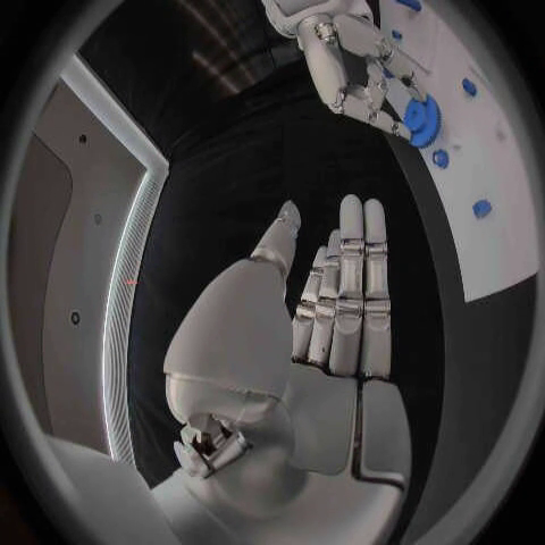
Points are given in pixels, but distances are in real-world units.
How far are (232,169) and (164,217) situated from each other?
72.6cm

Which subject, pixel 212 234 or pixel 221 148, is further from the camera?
pixel 221 148

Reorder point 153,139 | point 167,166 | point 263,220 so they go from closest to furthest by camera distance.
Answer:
1. point 263,220
2. point 153,139
3. point 167,166

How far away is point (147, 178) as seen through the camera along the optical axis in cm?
114.1

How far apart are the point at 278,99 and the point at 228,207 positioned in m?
0.98

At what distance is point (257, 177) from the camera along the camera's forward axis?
888 millimetres

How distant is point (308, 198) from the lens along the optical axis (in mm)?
739

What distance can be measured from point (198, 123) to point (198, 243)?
103.7 cm

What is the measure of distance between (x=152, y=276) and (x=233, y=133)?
118.3 cm

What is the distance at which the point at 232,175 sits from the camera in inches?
38.11

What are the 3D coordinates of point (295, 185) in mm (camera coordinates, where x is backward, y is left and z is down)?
(-787, -110, -374)

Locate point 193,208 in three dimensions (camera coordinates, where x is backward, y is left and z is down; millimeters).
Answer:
(-1007, 606, -371)

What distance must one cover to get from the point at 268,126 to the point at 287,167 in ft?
1.55

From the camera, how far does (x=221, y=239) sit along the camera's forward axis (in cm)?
84.3

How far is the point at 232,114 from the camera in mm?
1106

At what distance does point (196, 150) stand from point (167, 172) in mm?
447

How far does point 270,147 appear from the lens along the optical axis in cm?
93.2

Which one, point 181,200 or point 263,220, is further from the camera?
point 181,200

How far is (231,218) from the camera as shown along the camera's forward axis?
2.827 feet

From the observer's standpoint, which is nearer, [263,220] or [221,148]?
[263,220]

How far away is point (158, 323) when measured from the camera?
80.5 centimetres

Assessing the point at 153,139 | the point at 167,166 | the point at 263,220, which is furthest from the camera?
the point at 167,166

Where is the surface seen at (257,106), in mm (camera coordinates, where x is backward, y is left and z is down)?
(-1081, 167, -1192)
